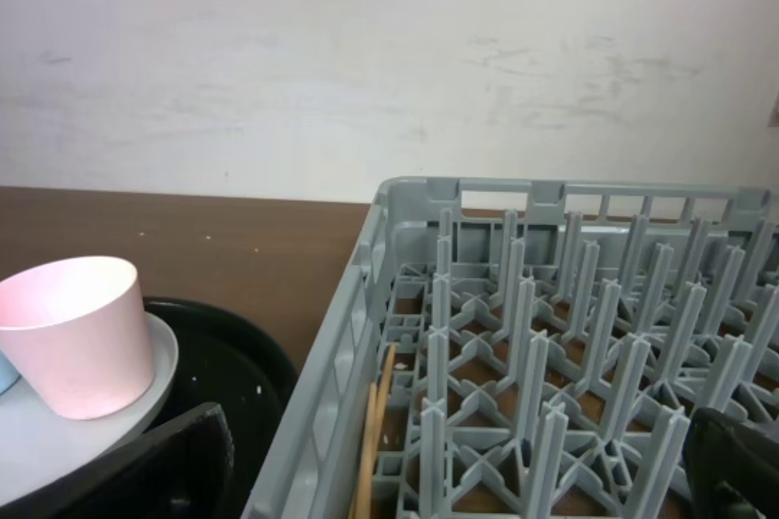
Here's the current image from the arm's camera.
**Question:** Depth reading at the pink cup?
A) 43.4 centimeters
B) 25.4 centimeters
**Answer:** B

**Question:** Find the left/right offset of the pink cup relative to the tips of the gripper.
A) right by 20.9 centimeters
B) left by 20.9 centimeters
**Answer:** B

